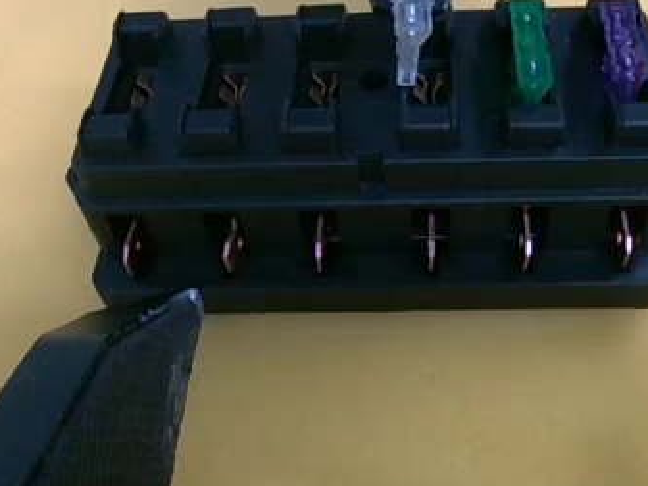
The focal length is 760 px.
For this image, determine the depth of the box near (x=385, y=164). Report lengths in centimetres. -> 10.7 cm
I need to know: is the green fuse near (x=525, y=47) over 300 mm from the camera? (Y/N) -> N
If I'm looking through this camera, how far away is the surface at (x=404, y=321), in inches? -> 5.0 in
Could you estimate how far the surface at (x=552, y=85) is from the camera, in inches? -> 4.3 in
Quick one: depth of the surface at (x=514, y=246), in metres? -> 0.115 m
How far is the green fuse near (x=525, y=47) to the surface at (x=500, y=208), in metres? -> 0.024 m
